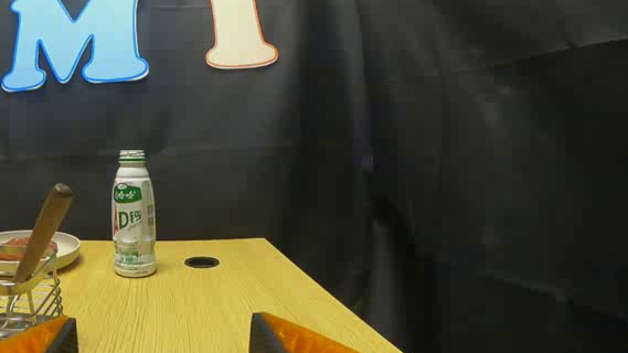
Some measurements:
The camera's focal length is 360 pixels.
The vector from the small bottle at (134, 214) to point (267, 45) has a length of 55.9 centimeters.
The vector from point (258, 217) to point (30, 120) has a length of 56.1 centimeters.
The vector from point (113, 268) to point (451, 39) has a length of 76.9 centimeters.
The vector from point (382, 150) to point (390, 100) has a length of 12.8 centimeters.
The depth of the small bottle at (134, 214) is 43.8 centimeters.
